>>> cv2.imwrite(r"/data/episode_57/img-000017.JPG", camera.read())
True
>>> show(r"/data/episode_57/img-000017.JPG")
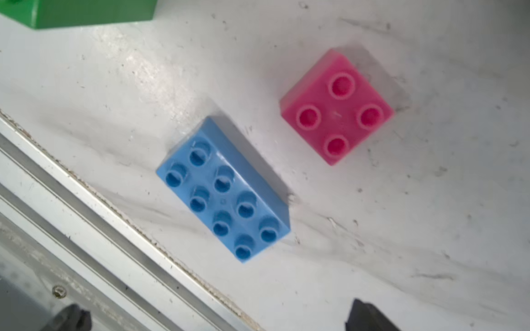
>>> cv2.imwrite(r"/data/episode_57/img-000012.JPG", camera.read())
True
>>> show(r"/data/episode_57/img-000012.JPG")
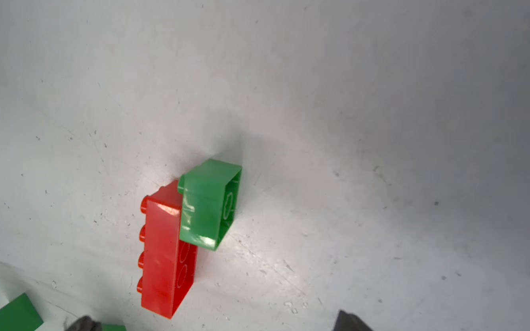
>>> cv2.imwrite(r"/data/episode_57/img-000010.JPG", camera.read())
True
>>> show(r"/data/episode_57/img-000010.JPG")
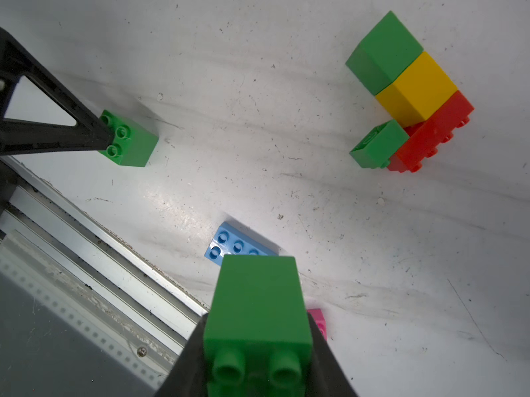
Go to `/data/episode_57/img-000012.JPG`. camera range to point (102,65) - 14.2 cm
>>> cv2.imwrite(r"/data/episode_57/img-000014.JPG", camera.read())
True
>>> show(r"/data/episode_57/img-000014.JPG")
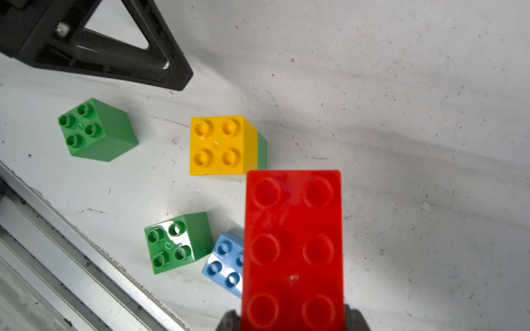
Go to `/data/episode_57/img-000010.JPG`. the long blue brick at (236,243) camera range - 20.0 cm
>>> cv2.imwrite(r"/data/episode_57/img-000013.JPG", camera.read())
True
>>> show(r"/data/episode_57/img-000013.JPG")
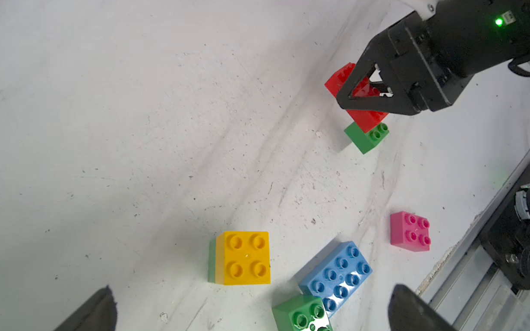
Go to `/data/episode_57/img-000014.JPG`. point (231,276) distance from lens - 20.9 cm
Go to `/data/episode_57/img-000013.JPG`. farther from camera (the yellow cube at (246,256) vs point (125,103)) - Point (125,103)
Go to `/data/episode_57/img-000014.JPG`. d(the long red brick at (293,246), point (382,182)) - 15.7 cm
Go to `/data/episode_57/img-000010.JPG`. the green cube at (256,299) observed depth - 7.7 cm
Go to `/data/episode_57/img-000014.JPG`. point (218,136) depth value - 18.2 cm
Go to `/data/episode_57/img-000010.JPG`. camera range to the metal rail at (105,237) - 22.6 cm
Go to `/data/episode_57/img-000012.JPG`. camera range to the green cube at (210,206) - 11.8 cm
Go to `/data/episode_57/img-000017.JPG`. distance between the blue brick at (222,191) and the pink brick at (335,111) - 5.8 cm
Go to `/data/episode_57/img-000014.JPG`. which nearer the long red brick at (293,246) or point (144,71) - The long red brick at (293,246)
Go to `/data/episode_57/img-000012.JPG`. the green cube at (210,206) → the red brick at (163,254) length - 3.9 cm
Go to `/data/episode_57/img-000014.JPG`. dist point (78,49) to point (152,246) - 12.2 cm
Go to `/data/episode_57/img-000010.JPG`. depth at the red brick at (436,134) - 18.0 cm
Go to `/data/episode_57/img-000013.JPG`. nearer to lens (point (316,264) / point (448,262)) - Point (316,264)
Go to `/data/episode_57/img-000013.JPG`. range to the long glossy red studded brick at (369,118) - 29.1 cm
